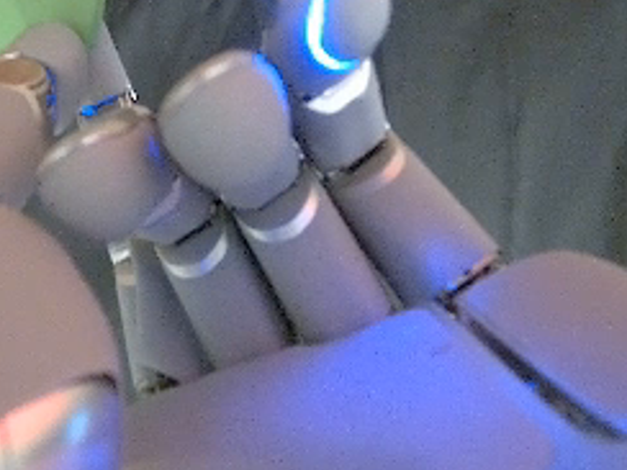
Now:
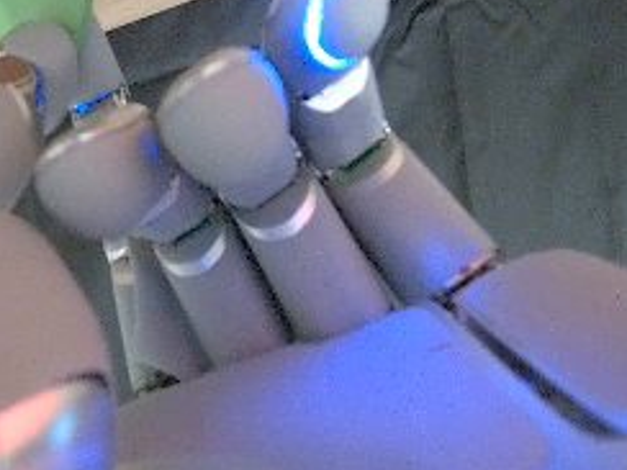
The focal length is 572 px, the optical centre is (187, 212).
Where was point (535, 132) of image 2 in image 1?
[449, 69]
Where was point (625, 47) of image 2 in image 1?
out of view
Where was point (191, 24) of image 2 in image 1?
out of view
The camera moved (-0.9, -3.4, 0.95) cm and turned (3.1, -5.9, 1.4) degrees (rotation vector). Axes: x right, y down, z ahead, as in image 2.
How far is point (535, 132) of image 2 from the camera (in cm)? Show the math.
Same point in image 1: (449, 69)
Lens distortion: small, but non-square pixels can throw off triangulation
Depth by eye ≈ 46.8 cm
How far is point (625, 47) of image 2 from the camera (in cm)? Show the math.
Same point in image 1: out of view, so can't triangulate
Depth by eye ≈ 44.9 cm
